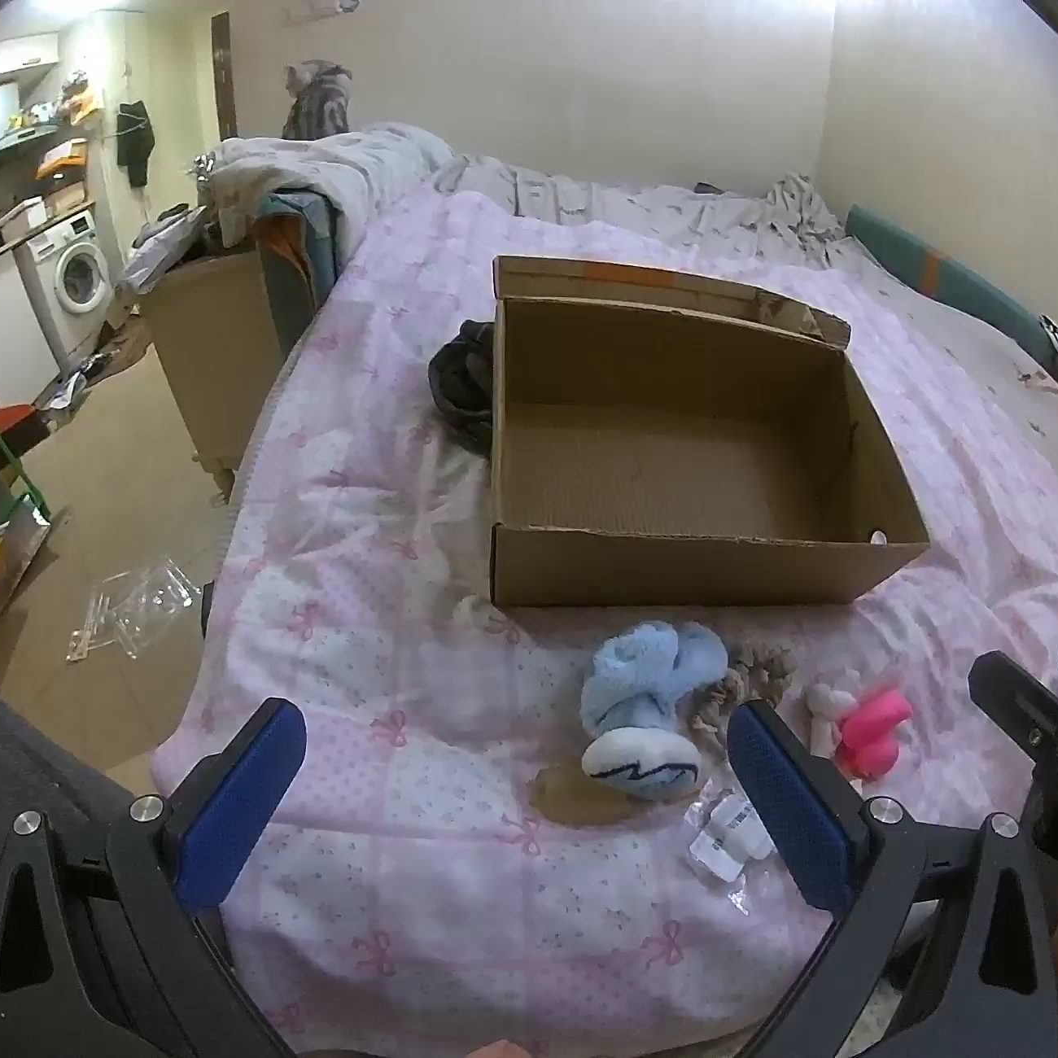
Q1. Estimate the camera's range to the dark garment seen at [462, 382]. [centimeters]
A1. 40.8 cm

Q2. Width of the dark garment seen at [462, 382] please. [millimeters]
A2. 54 mm

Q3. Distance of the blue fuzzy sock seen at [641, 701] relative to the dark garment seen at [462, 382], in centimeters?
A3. 30.5 cm

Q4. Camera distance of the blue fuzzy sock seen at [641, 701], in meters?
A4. 0.216 m

